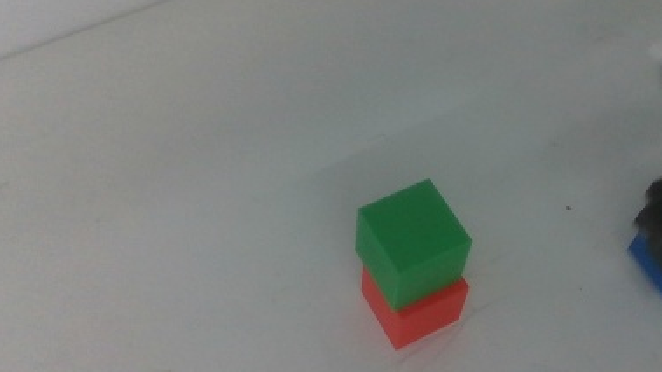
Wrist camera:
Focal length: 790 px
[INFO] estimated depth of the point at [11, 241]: 58.4cm
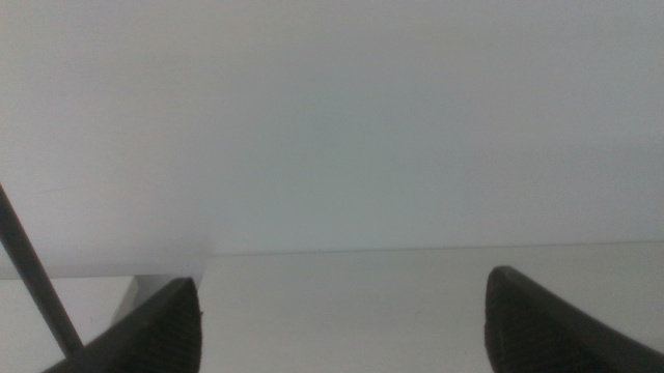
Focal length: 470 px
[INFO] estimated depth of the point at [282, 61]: 55.8cm
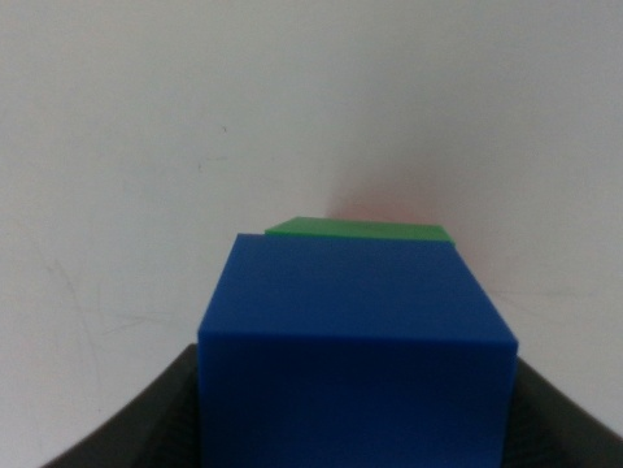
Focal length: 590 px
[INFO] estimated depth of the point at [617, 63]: 23.5cm
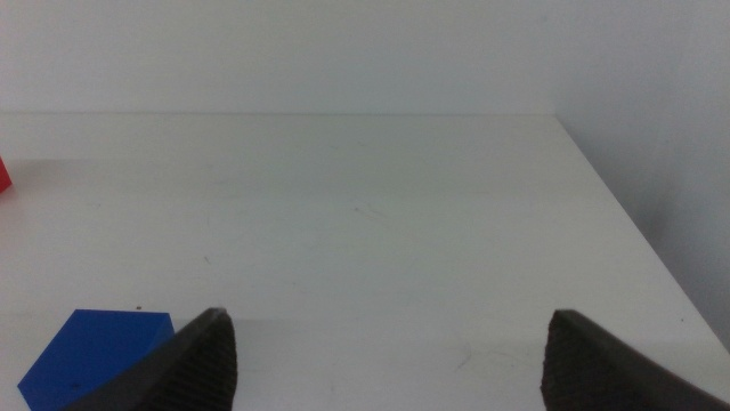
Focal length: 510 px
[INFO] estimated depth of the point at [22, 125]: 61.2cm
